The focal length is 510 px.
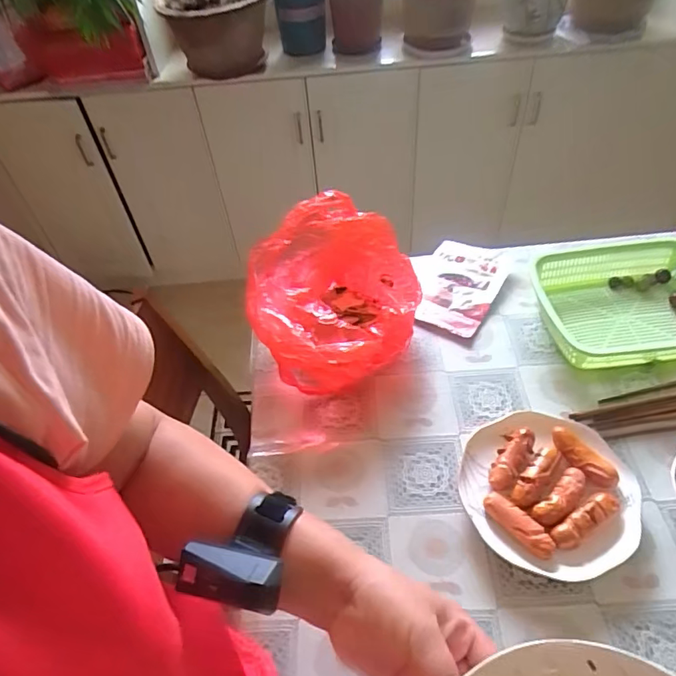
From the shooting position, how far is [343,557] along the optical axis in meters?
0.351

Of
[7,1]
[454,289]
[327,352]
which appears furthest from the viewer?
[7,1]

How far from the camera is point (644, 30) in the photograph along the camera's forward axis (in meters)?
1.501

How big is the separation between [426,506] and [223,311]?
4.737ft

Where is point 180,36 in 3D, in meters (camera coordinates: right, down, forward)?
(-0.454, -0.869, 1.465)

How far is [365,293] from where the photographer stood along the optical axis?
828 millimetres

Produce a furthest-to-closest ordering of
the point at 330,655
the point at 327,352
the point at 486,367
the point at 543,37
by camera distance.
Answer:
the point at 543,37 → the point at 486,367 → the point at 327,352 → the point at 330,655

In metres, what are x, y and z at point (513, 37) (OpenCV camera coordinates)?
(0.511, -0.872, 1.473)

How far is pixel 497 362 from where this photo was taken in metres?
0.767

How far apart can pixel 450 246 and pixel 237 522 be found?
684 mm

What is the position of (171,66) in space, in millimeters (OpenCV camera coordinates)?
(-509, -828, 1550)

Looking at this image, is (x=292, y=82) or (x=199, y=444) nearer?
(x=199, y=444)

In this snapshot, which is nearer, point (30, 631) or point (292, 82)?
point (30, 631)

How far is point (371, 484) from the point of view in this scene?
0.648 metres

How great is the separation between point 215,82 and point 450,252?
107.3cm

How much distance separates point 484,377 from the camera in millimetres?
749

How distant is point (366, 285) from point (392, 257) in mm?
64

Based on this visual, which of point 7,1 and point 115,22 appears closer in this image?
point 115,22

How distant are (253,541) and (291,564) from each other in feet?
0.102

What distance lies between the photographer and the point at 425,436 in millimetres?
691

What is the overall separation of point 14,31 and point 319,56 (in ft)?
3.102

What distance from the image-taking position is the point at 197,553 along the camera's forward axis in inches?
13.44

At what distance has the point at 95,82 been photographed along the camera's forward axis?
5.210 feet
